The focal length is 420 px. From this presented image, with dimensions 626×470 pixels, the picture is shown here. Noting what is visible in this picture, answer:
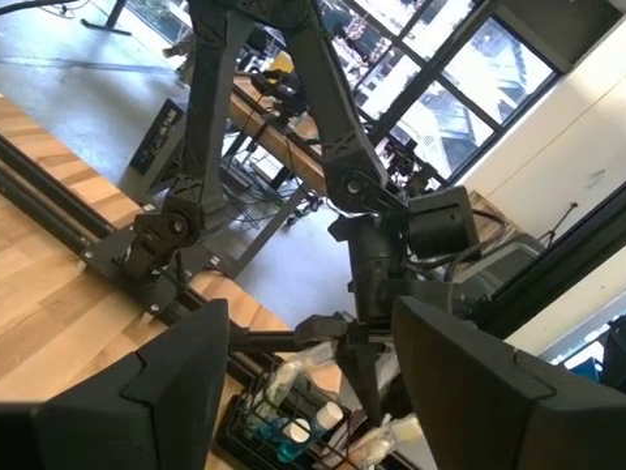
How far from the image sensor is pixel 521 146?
3.876 m

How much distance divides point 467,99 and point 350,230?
3801mm

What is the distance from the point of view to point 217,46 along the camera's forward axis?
0.442 meters

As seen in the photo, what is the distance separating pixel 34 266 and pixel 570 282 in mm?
588

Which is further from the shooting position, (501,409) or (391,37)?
(391,37)

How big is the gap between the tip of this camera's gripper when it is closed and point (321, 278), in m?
2.869

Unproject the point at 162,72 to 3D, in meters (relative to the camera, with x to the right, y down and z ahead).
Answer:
(-1.506, -1.622, 4.104)

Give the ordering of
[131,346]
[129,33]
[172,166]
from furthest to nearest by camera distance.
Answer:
[129,33]
[172,166]
[131,346]

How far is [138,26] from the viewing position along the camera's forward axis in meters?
3.961

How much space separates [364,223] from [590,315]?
4135 mm

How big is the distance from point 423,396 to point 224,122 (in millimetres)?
447

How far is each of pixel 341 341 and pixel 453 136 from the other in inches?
152.61

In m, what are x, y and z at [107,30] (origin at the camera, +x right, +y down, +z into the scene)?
(-1.980, -1.970, 3.907)

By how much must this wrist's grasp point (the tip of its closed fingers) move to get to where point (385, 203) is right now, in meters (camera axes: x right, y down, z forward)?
(0.070, -0.052, 0.318)

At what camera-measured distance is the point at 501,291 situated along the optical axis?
0.476m

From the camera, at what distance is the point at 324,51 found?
1.391ft

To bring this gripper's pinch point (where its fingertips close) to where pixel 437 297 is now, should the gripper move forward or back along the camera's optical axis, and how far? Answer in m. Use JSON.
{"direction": "forward", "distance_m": 0.271}

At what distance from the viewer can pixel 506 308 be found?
470 mm

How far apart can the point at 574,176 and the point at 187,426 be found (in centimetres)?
444.6

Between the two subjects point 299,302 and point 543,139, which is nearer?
point 299,302

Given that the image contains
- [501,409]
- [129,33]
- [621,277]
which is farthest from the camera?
[129,33]

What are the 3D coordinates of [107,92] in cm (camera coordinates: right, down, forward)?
(-149.3, -103.9, 295.0)

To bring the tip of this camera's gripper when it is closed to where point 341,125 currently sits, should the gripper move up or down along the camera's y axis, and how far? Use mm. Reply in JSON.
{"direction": "up", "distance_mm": 130}

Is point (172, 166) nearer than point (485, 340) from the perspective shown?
No

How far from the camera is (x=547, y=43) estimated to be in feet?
12.234

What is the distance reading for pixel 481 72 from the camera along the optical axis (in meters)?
3.792

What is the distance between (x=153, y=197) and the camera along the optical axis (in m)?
1.954
